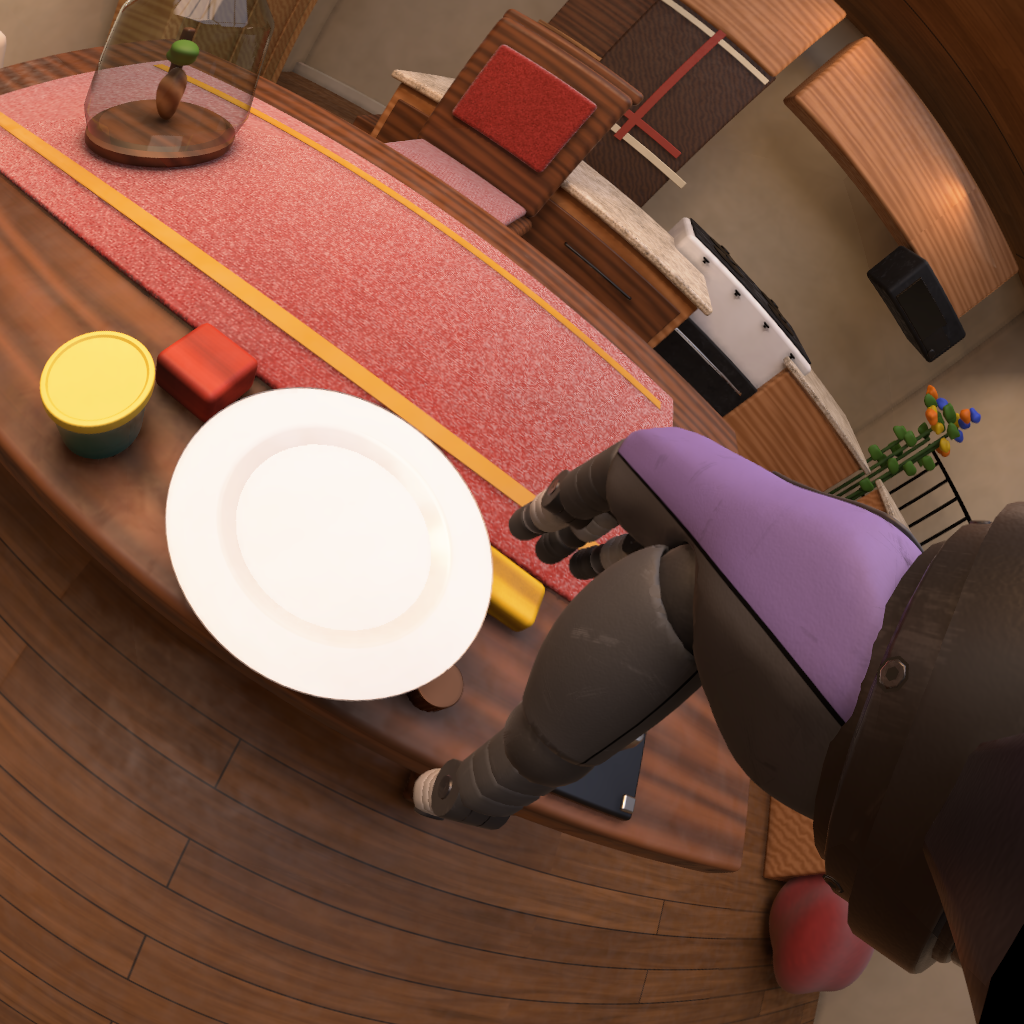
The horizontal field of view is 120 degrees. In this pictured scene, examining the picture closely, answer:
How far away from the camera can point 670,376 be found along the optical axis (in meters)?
1.043

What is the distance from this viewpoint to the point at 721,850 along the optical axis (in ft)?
1.531

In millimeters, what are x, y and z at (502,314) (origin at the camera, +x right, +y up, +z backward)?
(-15, 307, -721)

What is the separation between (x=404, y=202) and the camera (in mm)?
735

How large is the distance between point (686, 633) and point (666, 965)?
1.859m

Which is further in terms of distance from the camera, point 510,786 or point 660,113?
point 660,113

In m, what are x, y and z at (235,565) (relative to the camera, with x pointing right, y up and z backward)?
(-0.178, -0.034, -0.281)

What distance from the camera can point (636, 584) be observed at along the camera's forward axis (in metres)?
0.082

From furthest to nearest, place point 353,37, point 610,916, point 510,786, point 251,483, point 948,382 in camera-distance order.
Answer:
point 948,382 > point 353,37 > point 610,916 > point 251,483 > point 510,786

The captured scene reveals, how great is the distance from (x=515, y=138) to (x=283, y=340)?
1503mm

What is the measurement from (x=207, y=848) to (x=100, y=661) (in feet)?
1.472

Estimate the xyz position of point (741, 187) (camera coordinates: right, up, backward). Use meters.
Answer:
(1.691, 2.390, -2.787)

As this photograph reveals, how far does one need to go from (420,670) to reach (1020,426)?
421.5cm

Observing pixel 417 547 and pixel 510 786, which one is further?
pixel 417 547

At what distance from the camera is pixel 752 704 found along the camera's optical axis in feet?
0.188

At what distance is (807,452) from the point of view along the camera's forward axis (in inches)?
98.56

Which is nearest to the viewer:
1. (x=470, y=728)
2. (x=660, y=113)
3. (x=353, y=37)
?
(x=470, y=728)

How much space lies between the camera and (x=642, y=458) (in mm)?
112

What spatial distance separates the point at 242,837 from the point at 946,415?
3621mm

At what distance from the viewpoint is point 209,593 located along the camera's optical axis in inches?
10.10

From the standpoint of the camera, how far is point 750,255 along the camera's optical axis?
3.126m

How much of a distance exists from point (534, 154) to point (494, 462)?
1.496 meters

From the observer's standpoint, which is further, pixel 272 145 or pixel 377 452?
pixel 272 145
